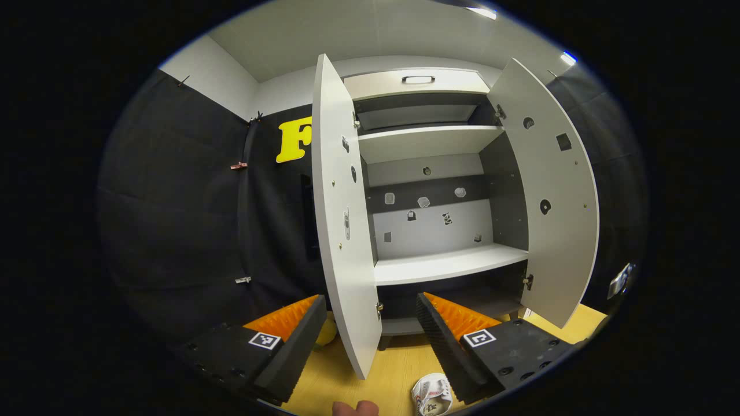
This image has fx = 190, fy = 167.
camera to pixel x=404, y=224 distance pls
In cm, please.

72.0cm

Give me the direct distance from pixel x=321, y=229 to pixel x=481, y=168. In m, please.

0.732m

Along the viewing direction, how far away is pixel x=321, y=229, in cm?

21.6cm

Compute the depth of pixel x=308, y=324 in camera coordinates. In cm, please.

9.6cm

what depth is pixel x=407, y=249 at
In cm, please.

71.5cm

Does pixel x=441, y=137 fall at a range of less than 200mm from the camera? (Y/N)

N

